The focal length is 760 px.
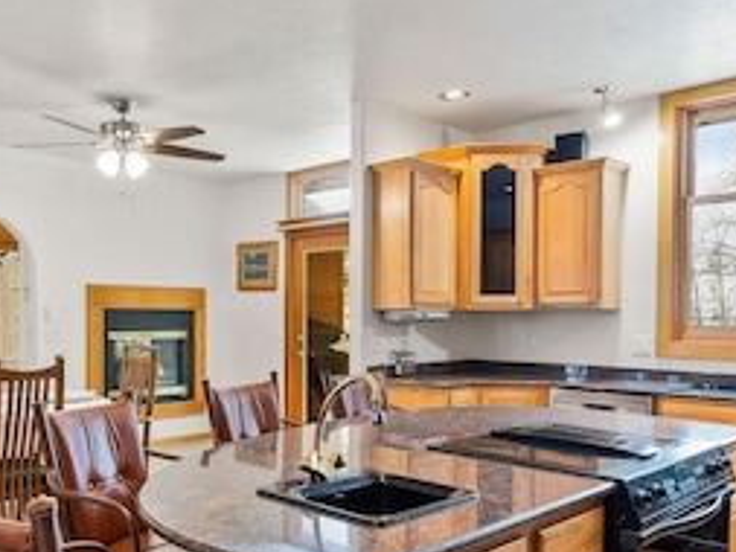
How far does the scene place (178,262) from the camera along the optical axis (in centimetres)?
721

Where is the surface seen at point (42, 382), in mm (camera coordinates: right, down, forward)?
(-1621, 529, 3548)

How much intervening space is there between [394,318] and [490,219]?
88cm

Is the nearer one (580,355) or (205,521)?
(205,521)

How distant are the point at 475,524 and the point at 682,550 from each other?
0.95m

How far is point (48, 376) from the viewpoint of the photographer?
3552 mm

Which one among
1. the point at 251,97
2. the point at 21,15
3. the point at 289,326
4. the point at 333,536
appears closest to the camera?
the point at 333,536

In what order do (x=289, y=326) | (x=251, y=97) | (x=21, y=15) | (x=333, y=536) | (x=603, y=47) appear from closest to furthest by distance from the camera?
(x=333, y=536), (x=21, y=15), (x=603, y=47), (x=251, y=97), (x=289, y=326)

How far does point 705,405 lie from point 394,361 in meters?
1.80

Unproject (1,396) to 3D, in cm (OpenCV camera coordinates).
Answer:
(-181, 60, 350)

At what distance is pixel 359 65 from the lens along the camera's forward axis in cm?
422

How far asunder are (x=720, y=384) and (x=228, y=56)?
10.4 ft

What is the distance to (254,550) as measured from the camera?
1.31 metres

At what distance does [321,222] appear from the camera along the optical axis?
260 inches

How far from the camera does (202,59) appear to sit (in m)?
4.03

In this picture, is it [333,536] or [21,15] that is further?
[21,15]

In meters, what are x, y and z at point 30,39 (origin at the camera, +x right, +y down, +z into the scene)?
(-1.68, -1.16, 3.64)

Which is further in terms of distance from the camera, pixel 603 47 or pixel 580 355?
pixel 580 355

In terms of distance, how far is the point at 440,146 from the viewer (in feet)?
18.0

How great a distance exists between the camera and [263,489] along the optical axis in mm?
1745

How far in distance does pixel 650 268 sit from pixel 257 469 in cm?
356

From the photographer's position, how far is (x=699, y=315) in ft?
15.7

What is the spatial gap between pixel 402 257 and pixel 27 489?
2.51 metres
